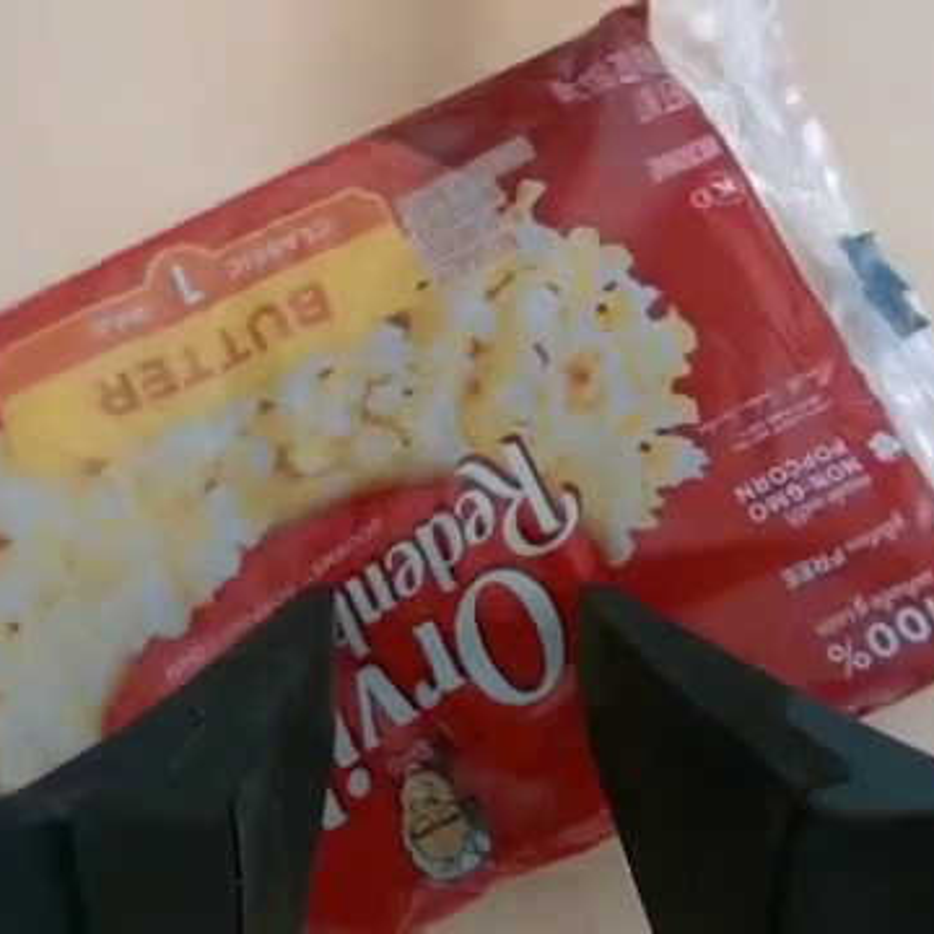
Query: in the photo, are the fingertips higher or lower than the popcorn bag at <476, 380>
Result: The fingertips are lower in the photo.
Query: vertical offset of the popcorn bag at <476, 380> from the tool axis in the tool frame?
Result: Go 2.7 cm up.
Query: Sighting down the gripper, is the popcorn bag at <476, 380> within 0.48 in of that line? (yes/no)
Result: No
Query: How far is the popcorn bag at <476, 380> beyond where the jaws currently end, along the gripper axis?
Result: About 1.5 cm along the axis.
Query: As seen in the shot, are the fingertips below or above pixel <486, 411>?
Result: In the shot, the fingertips are below pixel <486, 411>.
